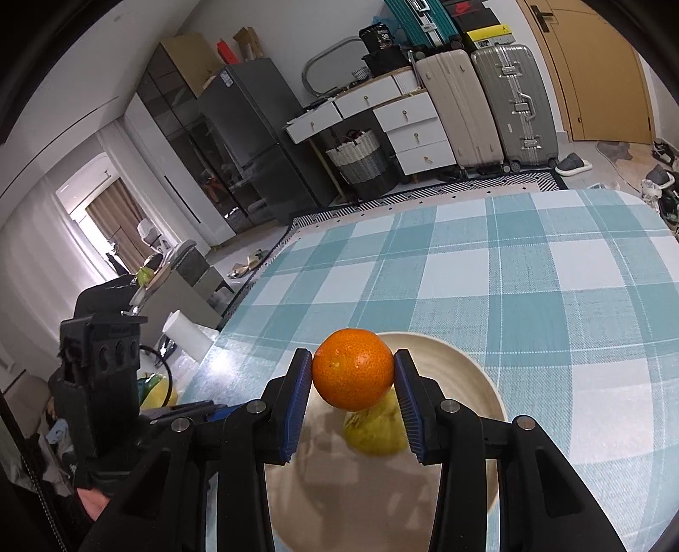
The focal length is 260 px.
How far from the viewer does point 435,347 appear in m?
0.188

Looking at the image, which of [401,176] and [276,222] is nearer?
[401,176]

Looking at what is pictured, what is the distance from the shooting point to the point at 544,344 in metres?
0.162

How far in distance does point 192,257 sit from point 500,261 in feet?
5.486

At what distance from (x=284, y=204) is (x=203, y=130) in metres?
1.077

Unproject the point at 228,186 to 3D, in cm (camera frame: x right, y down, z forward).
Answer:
(-116.9, -101.6, 212.7)

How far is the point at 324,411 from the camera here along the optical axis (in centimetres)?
21.5

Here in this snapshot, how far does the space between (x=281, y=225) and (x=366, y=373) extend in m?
2.258

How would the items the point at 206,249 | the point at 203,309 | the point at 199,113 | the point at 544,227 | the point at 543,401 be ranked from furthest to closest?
1. the point at 206,249
2. the point at 199,113
3. the point at 203,309
4. the point at 544,227
5. the point at 543,401

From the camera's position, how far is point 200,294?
4.782 ft

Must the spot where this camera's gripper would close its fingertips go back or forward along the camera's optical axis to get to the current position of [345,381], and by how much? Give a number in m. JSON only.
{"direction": "back", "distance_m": 0.024}

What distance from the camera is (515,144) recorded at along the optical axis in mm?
1008

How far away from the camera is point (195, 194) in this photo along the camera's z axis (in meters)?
2.267

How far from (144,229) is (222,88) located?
2.567 meters

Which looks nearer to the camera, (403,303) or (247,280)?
(403,303)

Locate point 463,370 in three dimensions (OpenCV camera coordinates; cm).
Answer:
(7.9, 5.4, 16.8)

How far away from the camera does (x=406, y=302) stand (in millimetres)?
271

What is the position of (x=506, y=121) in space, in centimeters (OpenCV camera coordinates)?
(79.1, -88.4, 94.6)

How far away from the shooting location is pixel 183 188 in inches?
87.77

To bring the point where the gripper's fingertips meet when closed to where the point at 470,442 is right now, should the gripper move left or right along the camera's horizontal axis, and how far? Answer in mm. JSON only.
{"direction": "right", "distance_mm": 29}

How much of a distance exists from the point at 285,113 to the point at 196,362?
5.801ft

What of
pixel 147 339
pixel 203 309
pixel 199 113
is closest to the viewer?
pixel 147 339

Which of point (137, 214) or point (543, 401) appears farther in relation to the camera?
point (137, 214)

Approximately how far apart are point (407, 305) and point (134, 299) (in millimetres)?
1314

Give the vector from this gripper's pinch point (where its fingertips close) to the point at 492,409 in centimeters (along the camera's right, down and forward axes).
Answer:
(8.9, 3.7, 0.9)

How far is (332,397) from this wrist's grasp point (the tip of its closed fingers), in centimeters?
2.5

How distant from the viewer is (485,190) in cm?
112.6
